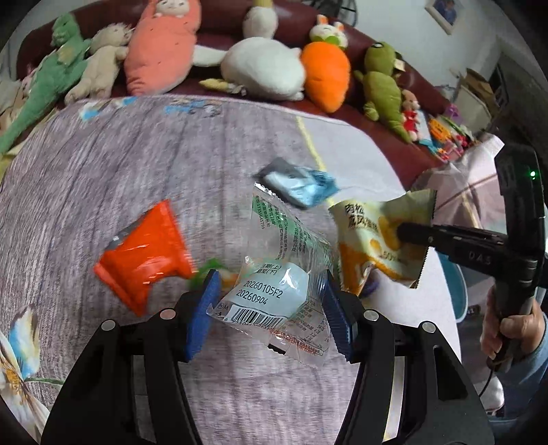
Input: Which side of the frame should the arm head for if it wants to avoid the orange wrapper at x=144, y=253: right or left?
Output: right
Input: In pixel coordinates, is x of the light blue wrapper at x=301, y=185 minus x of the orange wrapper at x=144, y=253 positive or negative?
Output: positive
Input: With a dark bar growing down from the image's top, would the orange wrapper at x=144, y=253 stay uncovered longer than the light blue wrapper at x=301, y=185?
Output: yes
